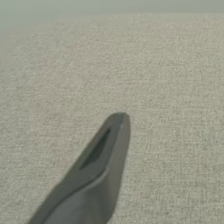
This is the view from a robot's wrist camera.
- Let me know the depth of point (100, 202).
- That's 8.3 centimetres.
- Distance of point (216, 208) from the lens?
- 18.8 centimetres, roughly.
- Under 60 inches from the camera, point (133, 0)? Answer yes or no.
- Yes
